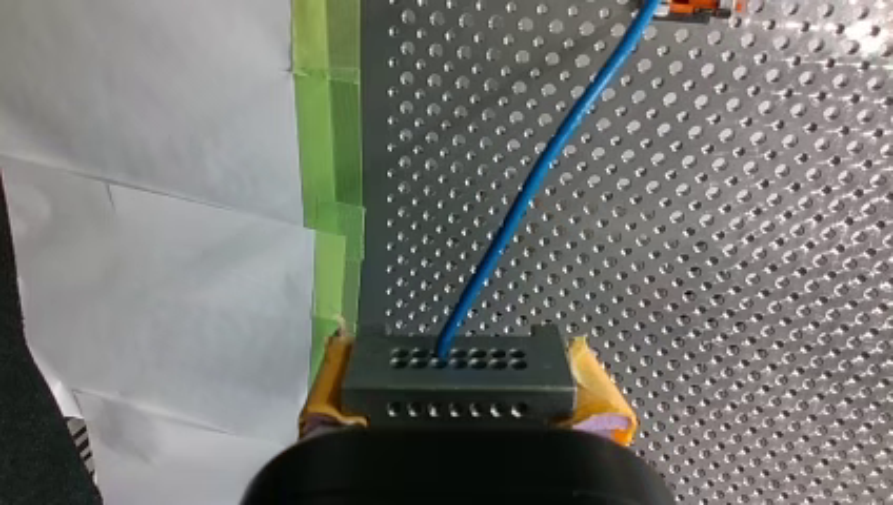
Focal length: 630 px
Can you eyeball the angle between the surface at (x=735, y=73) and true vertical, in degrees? around 90°
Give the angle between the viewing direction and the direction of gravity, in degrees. around 25°
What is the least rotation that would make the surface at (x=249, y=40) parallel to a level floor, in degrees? around 2°
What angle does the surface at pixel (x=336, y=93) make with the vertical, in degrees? around 89°
